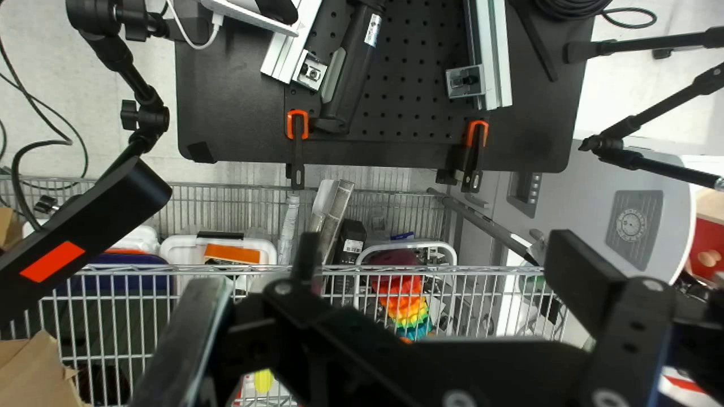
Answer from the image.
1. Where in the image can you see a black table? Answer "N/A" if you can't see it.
(237, 124)
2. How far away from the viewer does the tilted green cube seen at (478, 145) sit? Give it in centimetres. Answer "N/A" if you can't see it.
N/A
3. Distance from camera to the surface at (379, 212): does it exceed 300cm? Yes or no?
no
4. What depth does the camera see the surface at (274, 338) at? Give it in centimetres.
10.9
